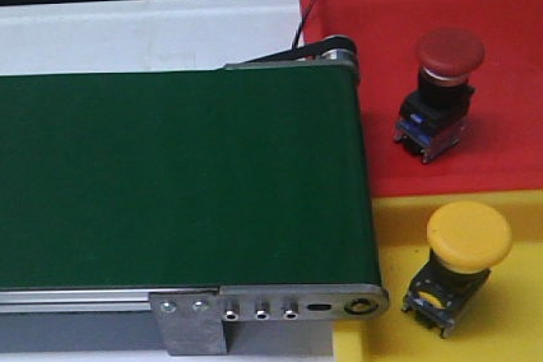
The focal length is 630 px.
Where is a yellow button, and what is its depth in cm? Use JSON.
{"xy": [468, 232], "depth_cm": 29.4}
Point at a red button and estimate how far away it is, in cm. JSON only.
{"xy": [450, 52], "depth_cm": 36.0}
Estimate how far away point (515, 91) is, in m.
0.447
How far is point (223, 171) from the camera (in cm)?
33.2
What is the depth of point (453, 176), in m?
0.374
